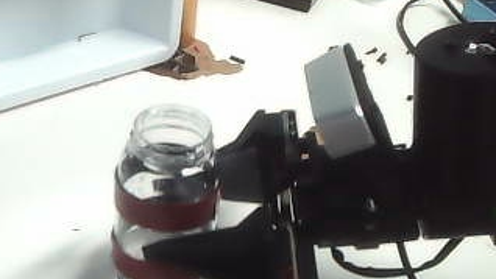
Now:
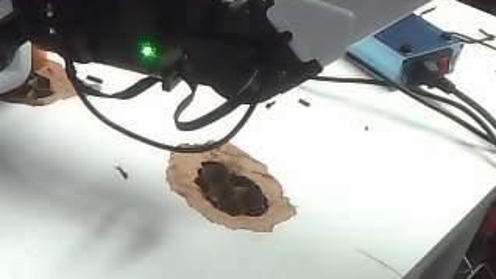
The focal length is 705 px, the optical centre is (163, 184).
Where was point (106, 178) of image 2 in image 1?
hidden
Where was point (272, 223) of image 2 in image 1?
hidden
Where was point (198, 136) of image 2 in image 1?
hidden
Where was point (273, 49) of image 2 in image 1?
moved
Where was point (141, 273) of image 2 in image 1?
hidden
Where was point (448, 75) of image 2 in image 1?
out of view
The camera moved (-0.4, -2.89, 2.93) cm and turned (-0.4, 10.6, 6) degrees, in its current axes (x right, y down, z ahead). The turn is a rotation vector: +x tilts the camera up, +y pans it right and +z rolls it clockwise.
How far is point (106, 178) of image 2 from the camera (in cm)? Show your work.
Same point in image 1: hidden, so can't triangulate
Depth by eye ≈ 56.8 cm
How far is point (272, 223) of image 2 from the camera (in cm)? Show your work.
Same point in image 1: hidden, so can't triangulate
Depth by eye ≈ 54.4 cm
